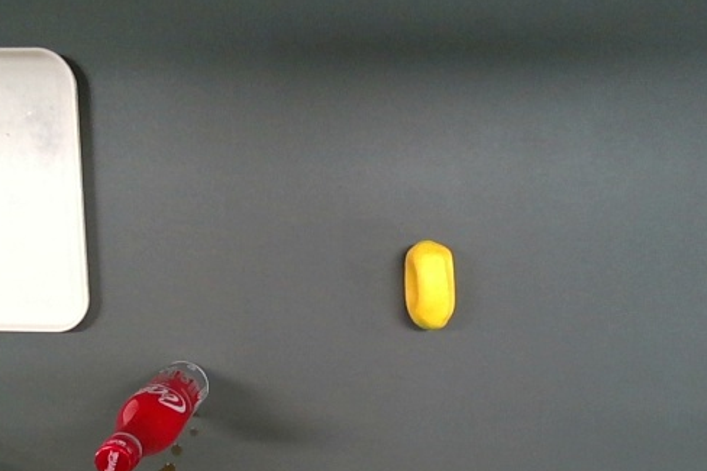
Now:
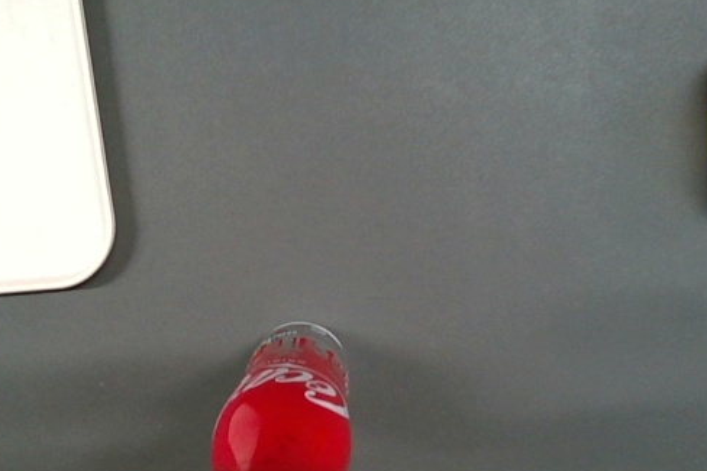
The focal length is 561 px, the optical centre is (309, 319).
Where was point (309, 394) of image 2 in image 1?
[161, 400]
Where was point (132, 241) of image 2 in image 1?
[99, 307]
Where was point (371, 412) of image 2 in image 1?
[219, 412]
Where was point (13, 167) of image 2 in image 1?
[38, 265]
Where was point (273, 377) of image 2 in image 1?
[148, 390]
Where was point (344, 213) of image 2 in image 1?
[211, 306]
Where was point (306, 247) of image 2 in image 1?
[190, 322]
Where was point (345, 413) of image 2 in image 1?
[181, 410]
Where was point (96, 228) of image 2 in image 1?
[79, 301]
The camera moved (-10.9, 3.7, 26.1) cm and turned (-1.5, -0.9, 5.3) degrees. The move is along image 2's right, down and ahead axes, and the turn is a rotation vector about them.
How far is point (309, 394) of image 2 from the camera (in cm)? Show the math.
Match in image 1: (161, 400)
Lens distortion: small
Corrected for the turn = (161, 400) rotated by (1.5, 0.9, -5.3) degrees = (178, 398)
Parallax in x = 178 − 309 = -131 px
Pixels from centre = 178 − 309 = -131 px
Depth = (focal length × move right − pixels from centre × move ahead) / parallax = (561 × (-10.9) − (-131) × 26.1) / (-131) = (-6114.9 − (-3419.1)) / (-131) = -2695.8 / (-131) = 20.6 cm
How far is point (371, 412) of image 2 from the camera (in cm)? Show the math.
Match in image 1: (219, 412)
Lens distortion: small
Corrected for the turn = (219, 412) rotated by (1.5, 0.9, -5.3) degrees = (237, 404)
Parallax in x = 237 − 371 = -134 px
Pixels from centre = 237 − 309 = -72 px
Depth = (focal length × move right − pixels from centre × move ahead) / parallax = (561 × (-10.9) − (-72) × 26.1) / (-134) = (-6114.9 − (-1879.2)) / (-134) = -4235.7 / (-134) = 31.6 cm
